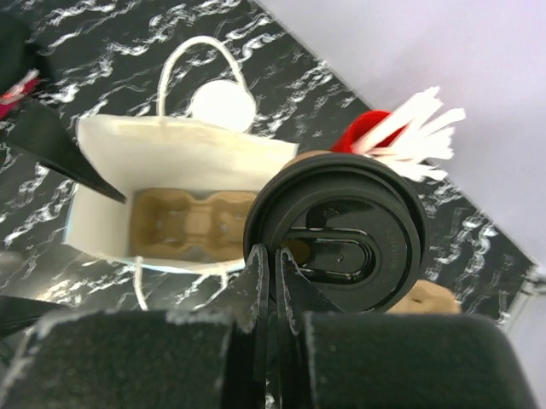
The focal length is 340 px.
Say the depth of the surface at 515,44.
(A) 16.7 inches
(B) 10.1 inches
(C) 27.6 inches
A

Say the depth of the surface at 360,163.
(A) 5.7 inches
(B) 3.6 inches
A

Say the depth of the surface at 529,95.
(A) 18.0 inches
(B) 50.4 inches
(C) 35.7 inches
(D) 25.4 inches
A

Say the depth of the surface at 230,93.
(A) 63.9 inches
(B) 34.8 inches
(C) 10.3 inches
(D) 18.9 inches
D

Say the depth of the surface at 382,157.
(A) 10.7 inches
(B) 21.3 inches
B

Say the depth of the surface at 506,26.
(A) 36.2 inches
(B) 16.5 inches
B

